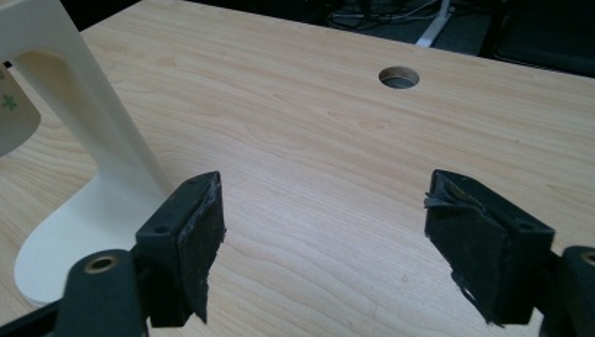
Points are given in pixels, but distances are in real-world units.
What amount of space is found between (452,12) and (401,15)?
0.301 m

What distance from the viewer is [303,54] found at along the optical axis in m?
0.451

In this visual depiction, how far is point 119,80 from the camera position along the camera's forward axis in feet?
1.460

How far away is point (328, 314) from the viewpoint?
0.732 ft

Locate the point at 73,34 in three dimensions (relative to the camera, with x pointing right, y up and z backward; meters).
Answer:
(-0.116, 0.070, -0.164)

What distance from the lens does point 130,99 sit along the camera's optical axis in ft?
1.355

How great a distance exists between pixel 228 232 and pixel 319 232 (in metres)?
0.077

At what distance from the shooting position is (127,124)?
0.694 ft

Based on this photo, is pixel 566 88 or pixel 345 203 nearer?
pixel 345 203

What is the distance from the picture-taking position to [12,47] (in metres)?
0.144

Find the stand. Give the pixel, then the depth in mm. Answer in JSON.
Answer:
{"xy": [82, 139], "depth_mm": 259}

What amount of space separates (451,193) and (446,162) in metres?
0.237

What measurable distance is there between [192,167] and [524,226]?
30.3 cm

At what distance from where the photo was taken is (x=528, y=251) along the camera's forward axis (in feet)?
0.217

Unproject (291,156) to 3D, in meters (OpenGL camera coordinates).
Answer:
(-0.006, 0.012, -0.324)

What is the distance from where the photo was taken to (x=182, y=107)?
39.4cm

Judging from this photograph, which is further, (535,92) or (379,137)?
(535,92)

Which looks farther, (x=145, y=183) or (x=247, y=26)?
(x=247, y=26)
